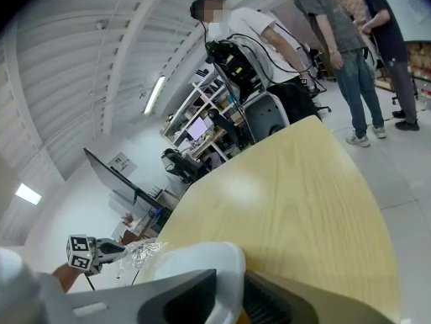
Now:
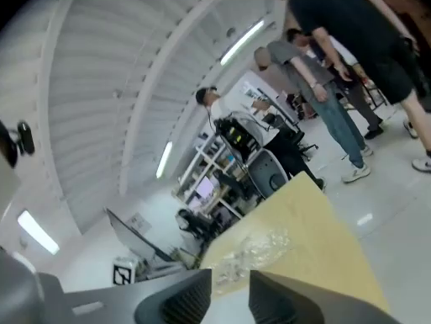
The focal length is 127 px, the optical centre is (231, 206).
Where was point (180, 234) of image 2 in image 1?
[166, 176]
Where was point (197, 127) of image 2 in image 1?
[196, 62]
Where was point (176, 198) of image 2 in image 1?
[165, 138]
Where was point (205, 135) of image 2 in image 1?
[205, 72]
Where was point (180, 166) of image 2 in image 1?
[172, 103]
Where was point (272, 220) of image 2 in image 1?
[261, 166]
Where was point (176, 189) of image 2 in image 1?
[166, 128]
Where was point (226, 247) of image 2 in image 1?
[203, 193]
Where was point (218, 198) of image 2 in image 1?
[209, 141]
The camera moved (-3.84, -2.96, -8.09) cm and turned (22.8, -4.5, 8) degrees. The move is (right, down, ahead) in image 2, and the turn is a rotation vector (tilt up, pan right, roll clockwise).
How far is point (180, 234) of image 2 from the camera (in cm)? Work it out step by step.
Match in image 1: (166, 176)
Lens distortion: too large to triangulate
Estimated depth ≈ 357.0 cm
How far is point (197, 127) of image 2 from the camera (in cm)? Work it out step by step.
Match in image 1: (196, 62)
Lens distortion: too large to triangulate
Estimated depth ≈ 336.5 cm
